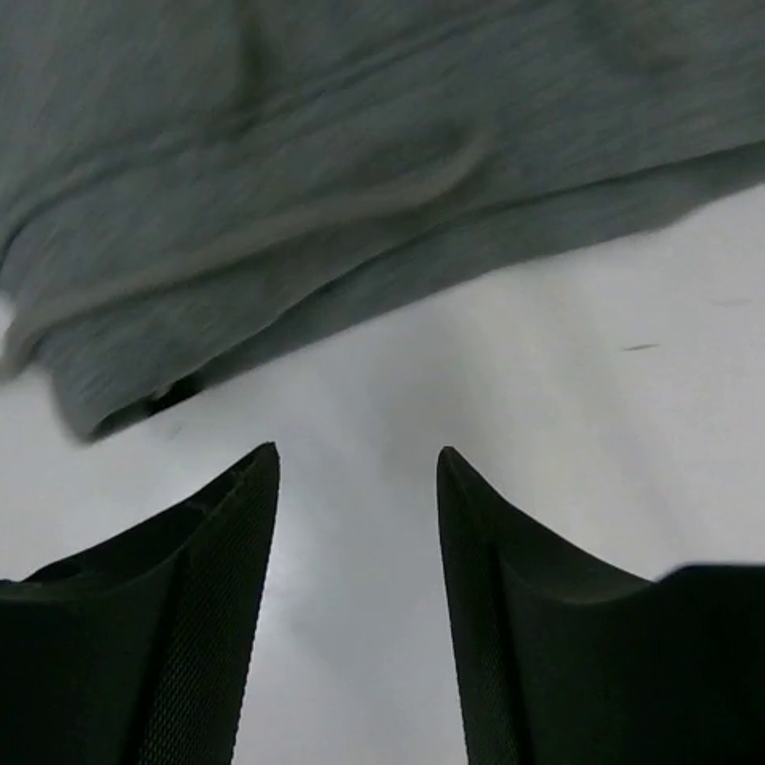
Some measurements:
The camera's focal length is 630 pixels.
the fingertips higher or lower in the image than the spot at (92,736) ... Higher
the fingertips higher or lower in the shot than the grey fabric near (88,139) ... Lower
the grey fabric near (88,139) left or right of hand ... Left
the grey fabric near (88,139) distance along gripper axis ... 0.075 metres
